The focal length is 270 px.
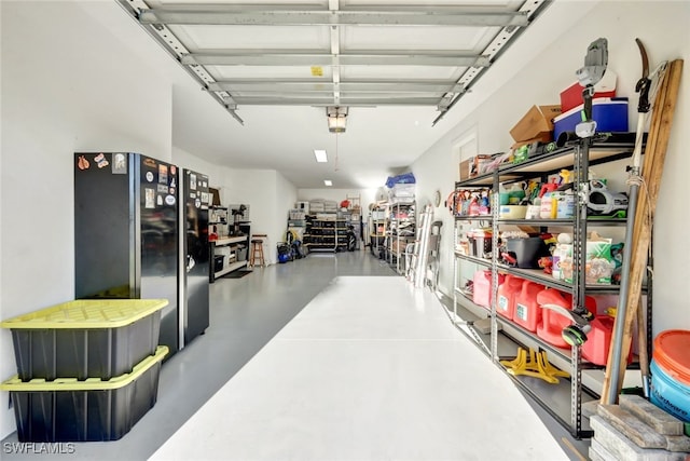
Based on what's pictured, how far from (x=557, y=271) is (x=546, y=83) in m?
1.67

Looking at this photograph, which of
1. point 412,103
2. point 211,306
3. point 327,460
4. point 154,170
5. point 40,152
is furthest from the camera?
point 211,306

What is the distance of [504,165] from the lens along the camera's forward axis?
2131mm

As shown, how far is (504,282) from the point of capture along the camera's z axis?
2.25 m

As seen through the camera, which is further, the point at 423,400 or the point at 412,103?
the point at 412,103

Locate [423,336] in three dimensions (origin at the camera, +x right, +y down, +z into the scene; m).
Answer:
(0.81, 1.09, 2.75)

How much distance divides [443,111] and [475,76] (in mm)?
760

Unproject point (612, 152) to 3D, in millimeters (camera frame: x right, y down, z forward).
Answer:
(1622, -470, 1612)

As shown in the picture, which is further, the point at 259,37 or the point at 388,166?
the point at 388,166

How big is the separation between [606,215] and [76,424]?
319cm

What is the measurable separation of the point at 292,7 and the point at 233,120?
2545 mm

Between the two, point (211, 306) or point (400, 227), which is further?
point (400, 227)

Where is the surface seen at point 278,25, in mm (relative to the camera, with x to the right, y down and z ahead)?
(-471, -1454, 1890)

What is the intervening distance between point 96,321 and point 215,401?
34.0 inches

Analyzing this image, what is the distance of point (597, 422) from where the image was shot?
1.25 metres

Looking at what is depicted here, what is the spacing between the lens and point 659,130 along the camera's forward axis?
4.46 feet

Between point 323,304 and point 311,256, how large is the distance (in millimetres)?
5687

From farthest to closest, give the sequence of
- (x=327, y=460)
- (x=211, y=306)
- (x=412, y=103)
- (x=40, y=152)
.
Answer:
(x=211, y=306) > (x=412, y=103) > (x=40, y=152) > (x=327, y=460)

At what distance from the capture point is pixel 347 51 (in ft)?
7.40

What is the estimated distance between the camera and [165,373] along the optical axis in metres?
2.13

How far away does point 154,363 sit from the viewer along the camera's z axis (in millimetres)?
1709

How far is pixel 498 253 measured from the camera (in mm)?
2279

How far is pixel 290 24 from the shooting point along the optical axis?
1.86 metres
